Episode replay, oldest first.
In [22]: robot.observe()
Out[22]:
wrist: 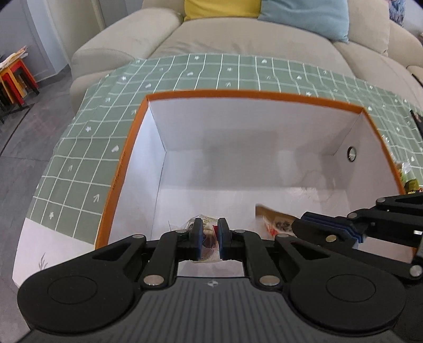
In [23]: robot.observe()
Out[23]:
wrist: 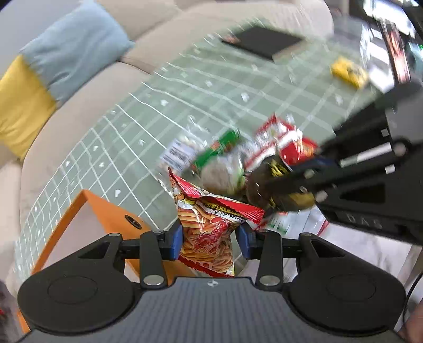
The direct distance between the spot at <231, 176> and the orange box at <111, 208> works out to 148 mm.
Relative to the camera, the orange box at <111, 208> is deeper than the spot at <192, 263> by 76 mm.
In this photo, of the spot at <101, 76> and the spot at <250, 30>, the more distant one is the spot at <101, 76>.
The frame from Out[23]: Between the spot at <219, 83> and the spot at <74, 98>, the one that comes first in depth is the spot at <219, 83>.
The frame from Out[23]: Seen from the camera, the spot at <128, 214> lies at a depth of 246 mm.
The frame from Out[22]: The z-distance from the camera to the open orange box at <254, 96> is 214 mm.
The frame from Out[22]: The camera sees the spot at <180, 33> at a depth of 611 mm.
